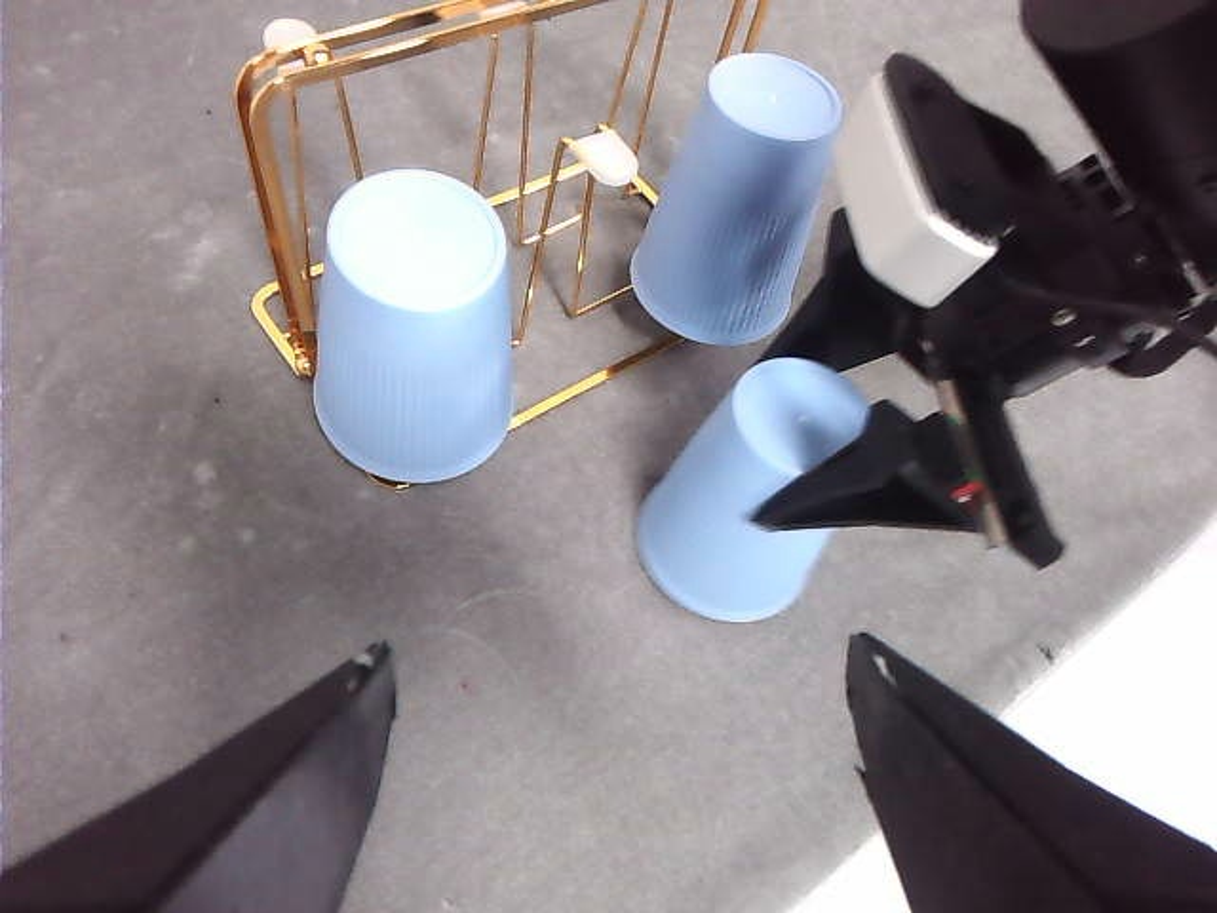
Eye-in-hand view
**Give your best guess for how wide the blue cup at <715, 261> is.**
0.067 m

